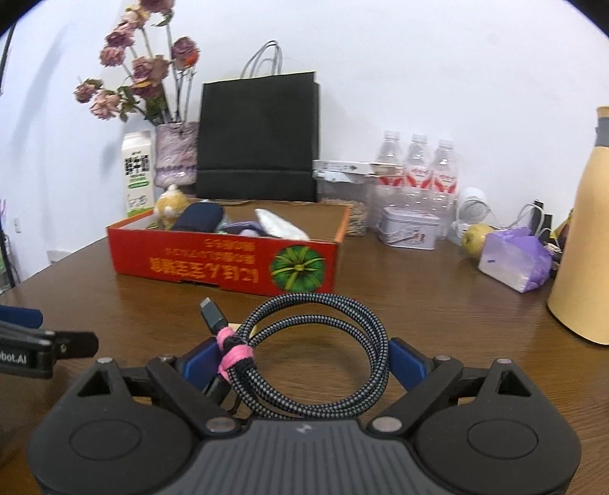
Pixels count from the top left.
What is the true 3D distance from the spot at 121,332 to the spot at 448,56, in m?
0.783 metres.
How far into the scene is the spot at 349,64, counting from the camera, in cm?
49.7 centimetres.
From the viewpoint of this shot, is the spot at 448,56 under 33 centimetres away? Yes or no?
No.
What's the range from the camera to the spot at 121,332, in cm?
23.5 centimetres.
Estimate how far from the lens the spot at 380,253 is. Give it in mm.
469 millimetres.
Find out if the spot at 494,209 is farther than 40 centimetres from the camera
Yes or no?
Yes.
